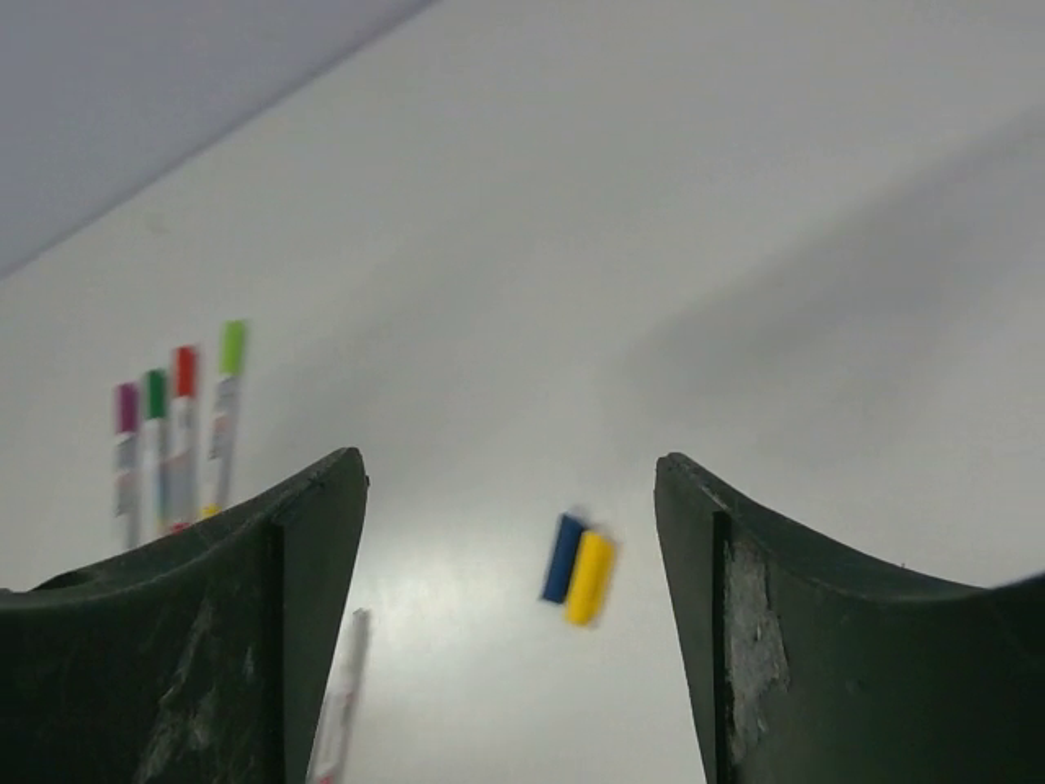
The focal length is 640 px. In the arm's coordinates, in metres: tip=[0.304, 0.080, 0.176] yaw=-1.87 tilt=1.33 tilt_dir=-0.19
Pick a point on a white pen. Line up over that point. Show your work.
White pen: pixel (346, 673)
Where the gripper would land: (674, 565)
Gap right in the picture ≈ -0.168 m
Gap up in the picture ≈ -0.047 m
Picture right, in the arm's axes = (cos(yaw), sin(yaw)) = (cos(-1.87), sin(-1.87)) = (-0.295, -0.956)
Picture up, in the arm's axes = (-sin(yaw), cos(yaw)) = (0.956, -0.295)
Move = gap right × picture right + gap up × picture up = -0.168 × (-0.295, -0.956) + (-0.047) × (0.956, -0.295) = (0.005, 0.174) m
Goal = tip + move = (0.304, 0.080) + (0.005, 0.174) = (0.309, 0.254) m
Length of the move = √(0.005² + 0.174²) = 0.174 m
Lined up to begin with (within 0.02 m)? 0.174 ≥ 0.02, so no
